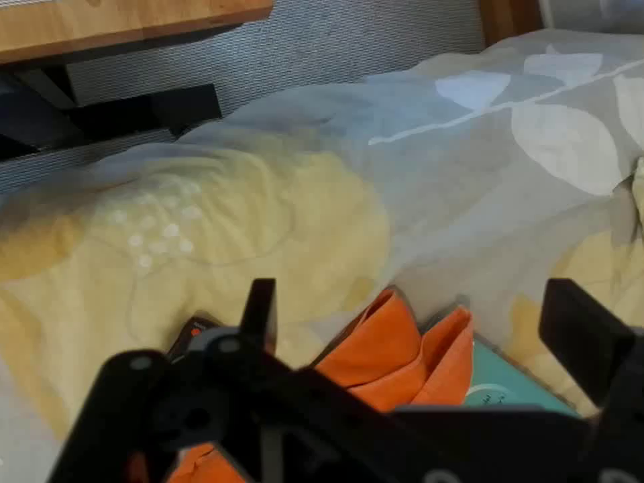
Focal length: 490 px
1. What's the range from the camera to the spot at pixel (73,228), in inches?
18.3 inches
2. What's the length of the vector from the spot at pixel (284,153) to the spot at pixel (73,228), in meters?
0.220 meters
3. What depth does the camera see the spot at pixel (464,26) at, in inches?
49.6 inches
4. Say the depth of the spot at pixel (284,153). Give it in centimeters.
52.0 centimeters
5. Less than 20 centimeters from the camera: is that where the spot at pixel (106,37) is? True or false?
false
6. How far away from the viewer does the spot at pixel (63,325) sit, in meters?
0.455 meters
